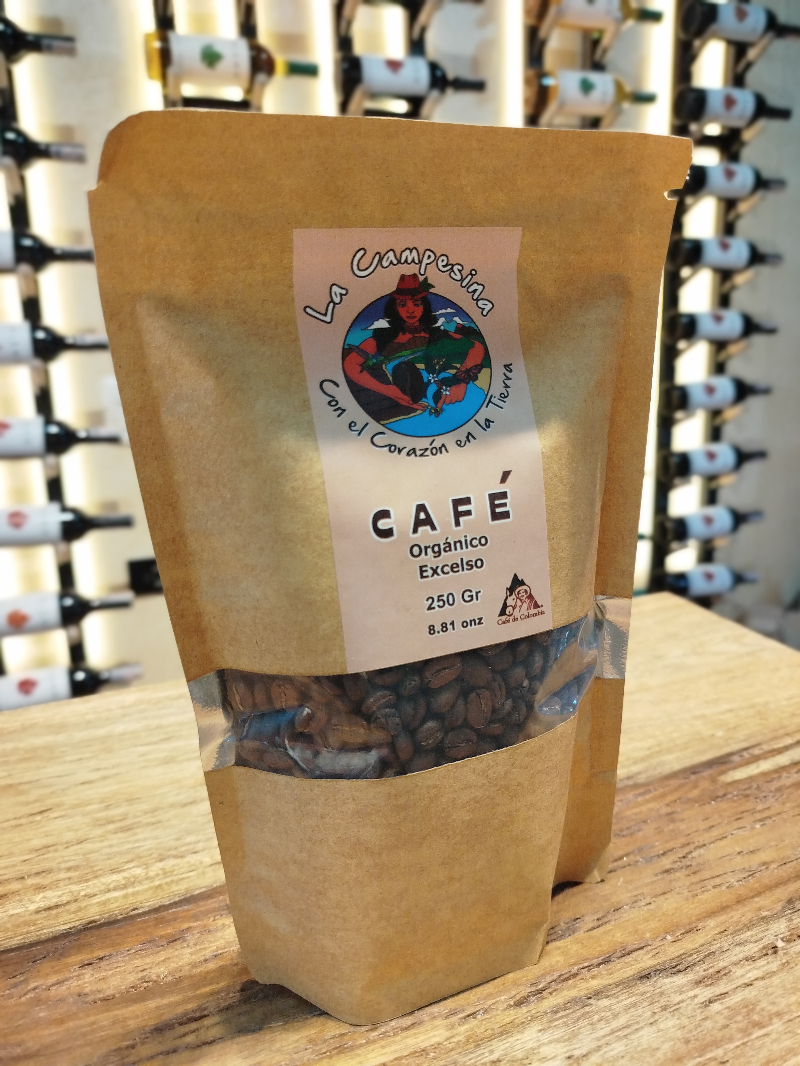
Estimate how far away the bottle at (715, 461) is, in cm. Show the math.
Opposite edges: (663, 472), (766, 452)
Real size ~ 26.8 cm
Size in the image = sqrt((766 - 663)**2 + (472 - 452)**2) = 105 px
Focal length ~ 740 px
Depth = focal length * real size / size in the image = 740 * 26.8 / 105 = 188.9 cm
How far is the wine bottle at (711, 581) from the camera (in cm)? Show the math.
Opposite edges: (666, 584), (756, 576)
Real size ~ 23.9 cm
Size in the image = sqrt((756 - 666)**2 + (584 - 576)**2) = 90 px
Depth = focal length * real size / size in the image = 740 * 23.9 / 90 = 196.5 cm
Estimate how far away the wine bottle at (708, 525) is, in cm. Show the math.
Opposite edges: (666, 531), (763, 512)
Real size ~ 25.8 cm
Size in the image = sqrt((763 - 666)**2 + (531 - 512)**2) = 99 px
Depth = focal length * real size / size in the image = 740 * 25.8 / 99 = 192.8 cm
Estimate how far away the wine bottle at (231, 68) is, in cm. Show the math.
Opposite edges: (146, 61), (317, 73)
Real size ~ 31.3 cm
Size in the image = sqrt((317 - 146)**2 + (73 - 61)**2) = 171 px
Depth = focal length * real size / size in the image = 740 * 31.3 / 171 = 135.5 cm
